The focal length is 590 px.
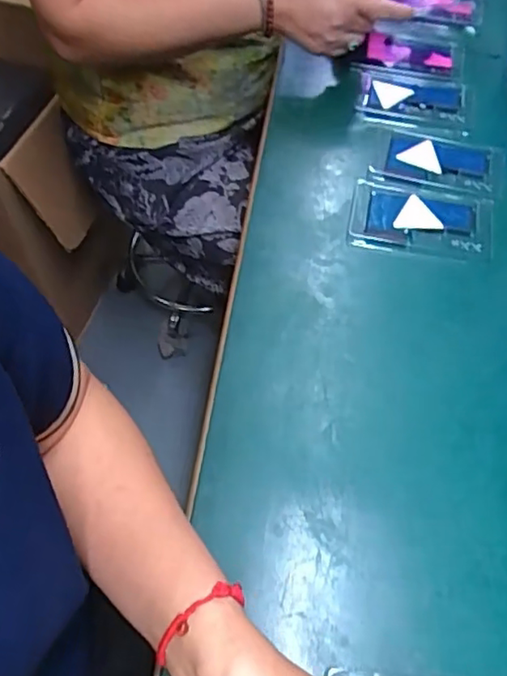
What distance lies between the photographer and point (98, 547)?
13.57 inches

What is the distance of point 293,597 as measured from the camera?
1.241ft

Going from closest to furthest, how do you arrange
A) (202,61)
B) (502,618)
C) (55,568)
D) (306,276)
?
(55,568) → (502,618) → (306,276) → (202,61)

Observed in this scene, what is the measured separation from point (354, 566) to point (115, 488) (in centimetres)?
16.7

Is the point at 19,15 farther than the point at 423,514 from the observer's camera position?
Yes

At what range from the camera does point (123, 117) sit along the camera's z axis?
0.774 meters

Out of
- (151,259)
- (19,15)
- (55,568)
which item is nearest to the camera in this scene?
(55,568)

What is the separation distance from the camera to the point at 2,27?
1081 mm

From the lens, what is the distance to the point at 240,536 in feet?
1.321

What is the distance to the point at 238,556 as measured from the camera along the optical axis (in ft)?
1.300

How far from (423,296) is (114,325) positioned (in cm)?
95.3

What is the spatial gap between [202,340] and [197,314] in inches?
2.23

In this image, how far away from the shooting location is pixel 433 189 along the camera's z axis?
0.571m

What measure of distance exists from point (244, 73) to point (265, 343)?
17.67 inches

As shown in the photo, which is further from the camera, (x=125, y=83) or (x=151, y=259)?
(x=151, y=259)

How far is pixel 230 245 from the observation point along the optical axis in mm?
810

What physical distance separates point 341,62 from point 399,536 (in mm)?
500

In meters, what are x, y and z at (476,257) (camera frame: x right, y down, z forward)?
(0.200, -0.072, 0.528)

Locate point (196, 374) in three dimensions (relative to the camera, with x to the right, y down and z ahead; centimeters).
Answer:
(-12.2, 8.0, 126.6)

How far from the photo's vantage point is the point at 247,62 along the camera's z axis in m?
0.770

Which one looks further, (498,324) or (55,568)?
(498,324)

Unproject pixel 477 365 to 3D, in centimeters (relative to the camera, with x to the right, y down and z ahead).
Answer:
(17.8, 2.2, 46.8)

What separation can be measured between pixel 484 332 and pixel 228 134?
0.482m
